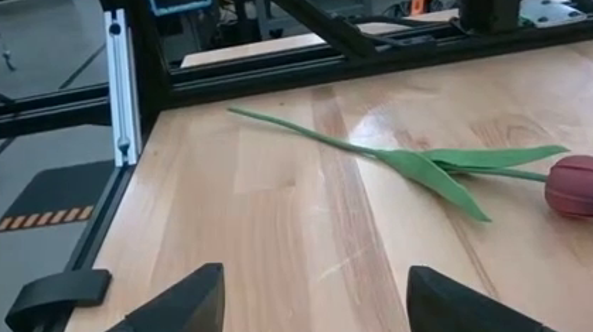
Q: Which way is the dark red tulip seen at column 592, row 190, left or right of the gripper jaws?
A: Right
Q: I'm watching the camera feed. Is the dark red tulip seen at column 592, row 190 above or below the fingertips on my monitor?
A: Above
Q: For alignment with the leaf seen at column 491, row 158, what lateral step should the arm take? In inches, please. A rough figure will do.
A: Right by 5 inches
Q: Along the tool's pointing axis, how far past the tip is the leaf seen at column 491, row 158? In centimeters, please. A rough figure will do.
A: About 19 centimeters
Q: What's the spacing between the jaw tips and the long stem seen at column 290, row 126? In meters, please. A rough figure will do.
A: About 0.31 meters
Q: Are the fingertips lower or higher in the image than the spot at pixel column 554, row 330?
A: Higher
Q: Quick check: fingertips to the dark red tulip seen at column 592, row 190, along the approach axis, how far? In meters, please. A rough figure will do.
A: About 0.13 meters
